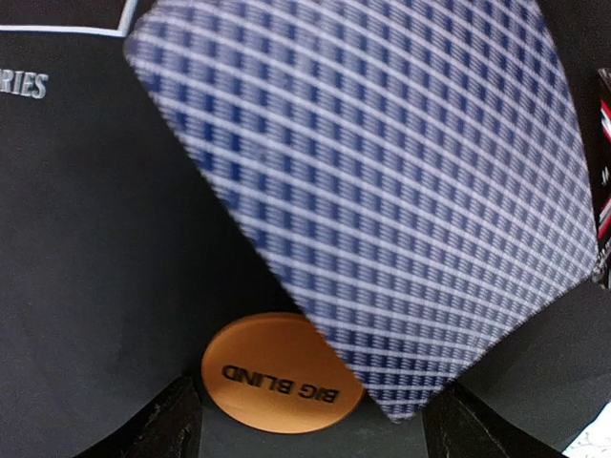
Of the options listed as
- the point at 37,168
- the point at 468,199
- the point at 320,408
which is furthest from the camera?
the point at 320,408

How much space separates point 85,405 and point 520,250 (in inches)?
6.19

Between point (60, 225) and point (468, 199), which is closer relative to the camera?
point (468, 199)

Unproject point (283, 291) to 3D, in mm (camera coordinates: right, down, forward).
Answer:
(-6, 16, 80)

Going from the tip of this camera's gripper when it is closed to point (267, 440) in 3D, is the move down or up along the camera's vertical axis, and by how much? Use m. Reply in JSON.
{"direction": "down", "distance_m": 0.025}

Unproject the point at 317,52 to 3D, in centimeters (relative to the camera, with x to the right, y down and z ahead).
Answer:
(0.1, -2.4, 4.0)

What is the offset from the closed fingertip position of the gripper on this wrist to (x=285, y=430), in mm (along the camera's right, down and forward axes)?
(-8, 15, 0)

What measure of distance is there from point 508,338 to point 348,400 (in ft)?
0.18

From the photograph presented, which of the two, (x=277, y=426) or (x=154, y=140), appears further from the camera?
(x=277, y=426)

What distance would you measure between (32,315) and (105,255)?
51 mm

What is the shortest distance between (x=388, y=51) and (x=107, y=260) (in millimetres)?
84

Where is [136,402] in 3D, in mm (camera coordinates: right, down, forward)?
(-63, 64, 96)

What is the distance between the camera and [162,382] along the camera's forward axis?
0.09 meters

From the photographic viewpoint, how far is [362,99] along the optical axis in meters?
0.04

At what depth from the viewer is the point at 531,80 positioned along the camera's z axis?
4.3 centimetres

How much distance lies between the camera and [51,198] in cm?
7.3

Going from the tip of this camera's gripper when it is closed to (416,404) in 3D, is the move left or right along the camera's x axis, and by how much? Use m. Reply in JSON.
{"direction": "right", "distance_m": 0.022}

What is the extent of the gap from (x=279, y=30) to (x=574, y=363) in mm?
150

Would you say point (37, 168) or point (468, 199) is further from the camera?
point (37, 168)

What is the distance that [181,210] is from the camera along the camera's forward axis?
74 millimetres

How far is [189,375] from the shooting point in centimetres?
9.0

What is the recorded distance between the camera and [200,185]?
72 millimetres

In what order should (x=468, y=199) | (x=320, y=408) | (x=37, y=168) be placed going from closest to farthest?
(x=468, y=199) < (x=37, y=168) < (x=320, y=408)

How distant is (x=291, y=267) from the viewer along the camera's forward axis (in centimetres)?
4.6

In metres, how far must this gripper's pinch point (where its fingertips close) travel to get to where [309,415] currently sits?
0.008

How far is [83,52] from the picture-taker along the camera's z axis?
6.2cm

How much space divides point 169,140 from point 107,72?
0.03m
